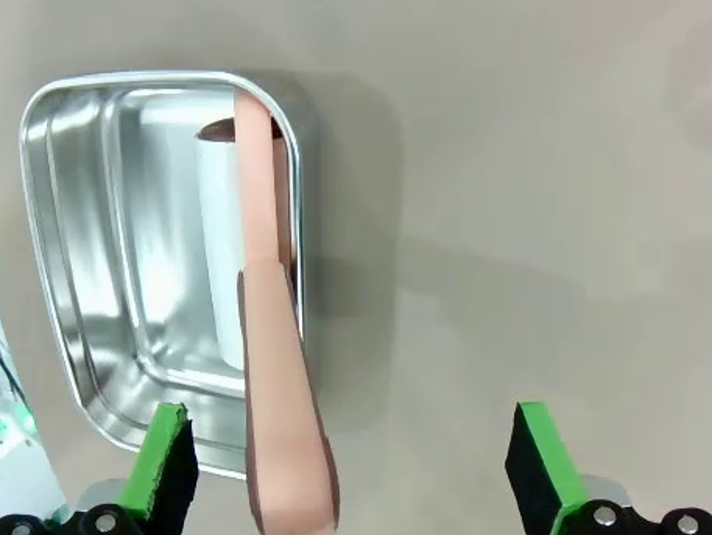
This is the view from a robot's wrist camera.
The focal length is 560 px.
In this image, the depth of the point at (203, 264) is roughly 27.9 centimetres.
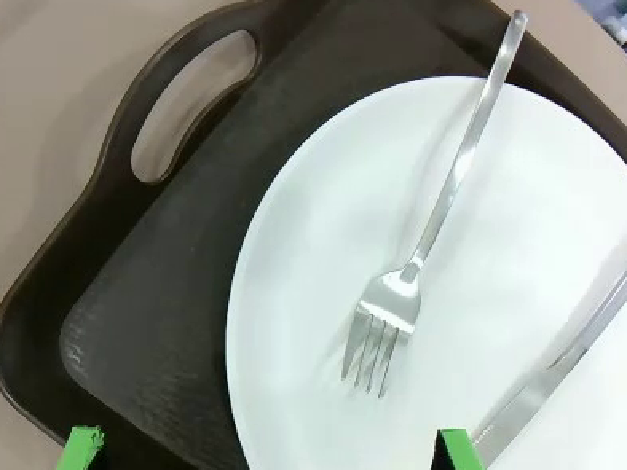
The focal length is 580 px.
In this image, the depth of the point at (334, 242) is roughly 24.4 centimetres.
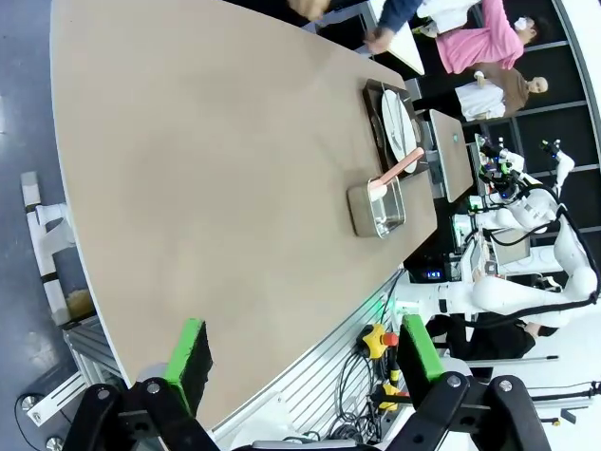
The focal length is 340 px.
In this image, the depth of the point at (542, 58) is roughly 299.5 centimetres.
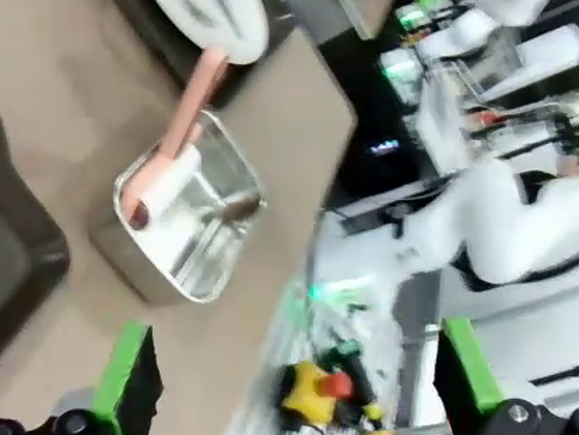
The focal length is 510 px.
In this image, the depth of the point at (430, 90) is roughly 220.7 centimetres.
